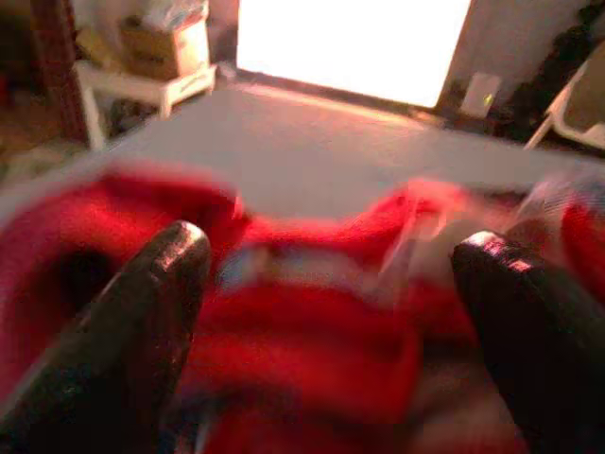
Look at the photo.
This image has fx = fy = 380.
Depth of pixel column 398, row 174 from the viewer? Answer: ~41.8 cm
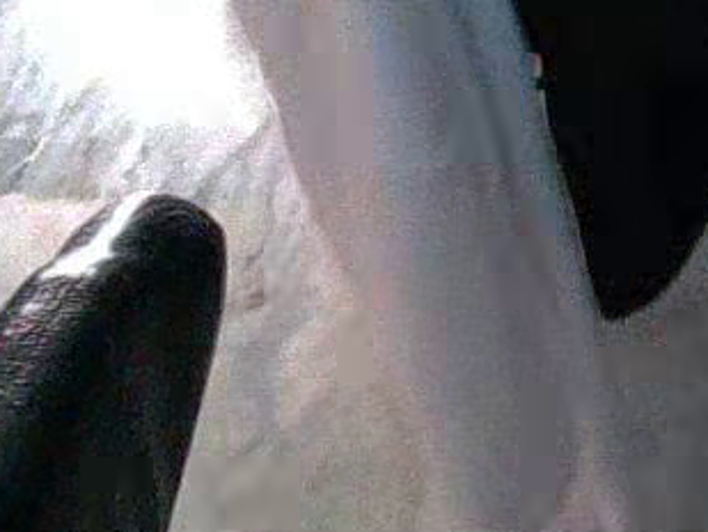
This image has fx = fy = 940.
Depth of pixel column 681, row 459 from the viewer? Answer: ~78.0 cm
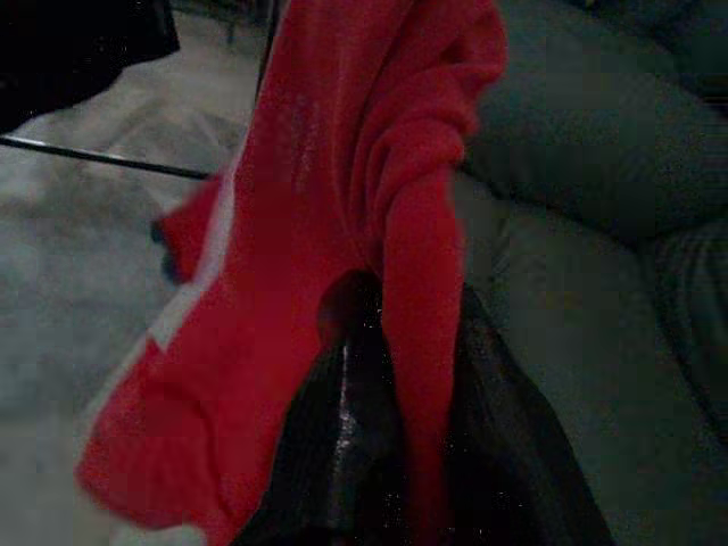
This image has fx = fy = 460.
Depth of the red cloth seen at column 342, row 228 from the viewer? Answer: ~9.8 cm
